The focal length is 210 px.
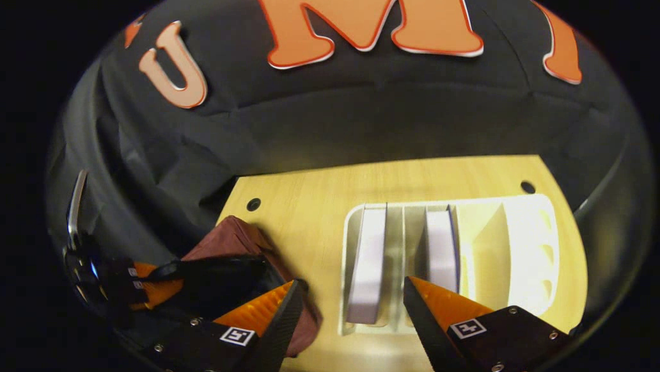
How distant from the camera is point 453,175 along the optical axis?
504 mm

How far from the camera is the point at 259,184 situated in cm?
70.2

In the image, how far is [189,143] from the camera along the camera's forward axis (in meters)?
0.611

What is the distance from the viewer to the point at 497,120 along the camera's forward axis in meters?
0.349

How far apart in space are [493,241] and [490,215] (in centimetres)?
5.3

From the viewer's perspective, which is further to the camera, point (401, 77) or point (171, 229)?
point (171, 229)

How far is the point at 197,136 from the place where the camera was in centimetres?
56.8

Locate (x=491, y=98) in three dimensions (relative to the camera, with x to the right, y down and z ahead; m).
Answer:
(0.329, -0.214, 0.298)

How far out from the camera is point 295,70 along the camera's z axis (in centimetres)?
33.2

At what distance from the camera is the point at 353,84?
0.352 metres

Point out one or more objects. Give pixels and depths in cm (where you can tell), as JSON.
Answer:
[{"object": "bookshelf", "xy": [529, 246]}, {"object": "schoolbag", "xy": [234, 246], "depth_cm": 42.4}]

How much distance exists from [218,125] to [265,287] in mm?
486

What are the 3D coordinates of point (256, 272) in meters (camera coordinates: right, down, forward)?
(-0.157, 0.202, 0.383)

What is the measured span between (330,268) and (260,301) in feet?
1.147

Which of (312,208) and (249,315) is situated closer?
(249,315)

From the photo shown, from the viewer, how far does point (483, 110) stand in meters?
0.338

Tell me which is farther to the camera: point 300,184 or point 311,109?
point 300,184

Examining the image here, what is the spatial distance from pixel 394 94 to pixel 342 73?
112 millimetres
